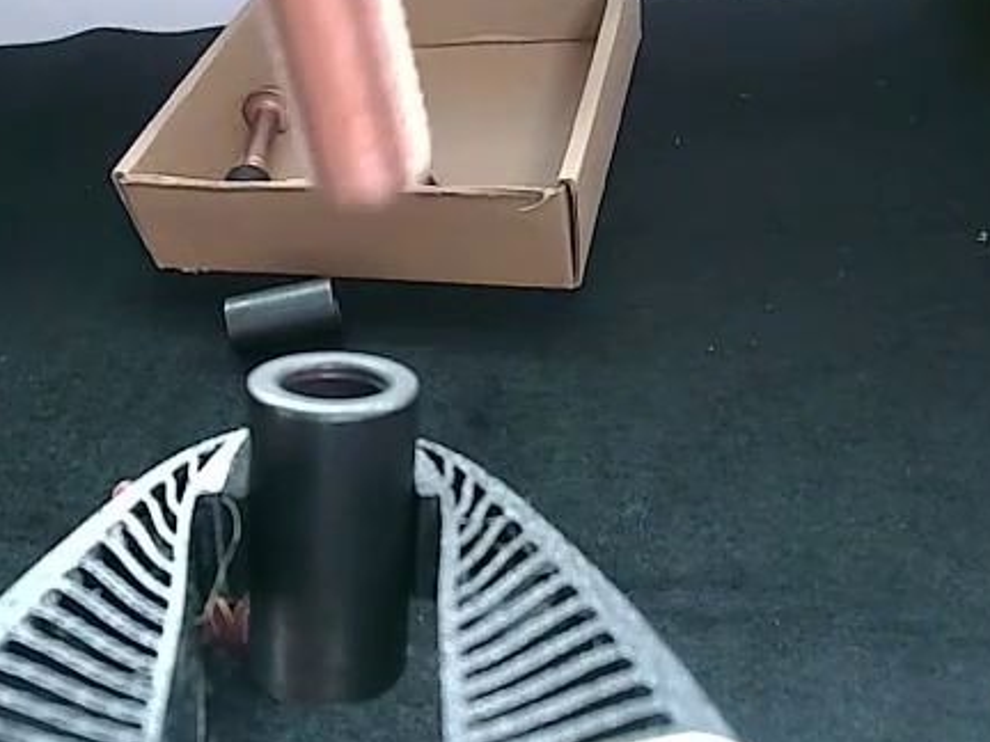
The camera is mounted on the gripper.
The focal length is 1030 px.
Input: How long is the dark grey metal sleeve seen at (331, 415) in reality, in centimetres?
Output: 4.1 centimetres
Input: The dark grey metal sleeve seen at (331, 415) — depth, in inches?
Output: 4.4 inches
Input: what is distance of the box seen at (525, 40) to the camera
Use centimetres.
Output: 43.8 centimetres
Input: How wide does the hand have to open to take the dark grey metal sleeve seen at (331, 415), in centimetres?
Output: 1.9 centimetres
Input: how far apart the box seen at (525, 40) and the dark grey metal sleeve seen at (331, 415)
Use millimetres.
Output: 356 millimetres
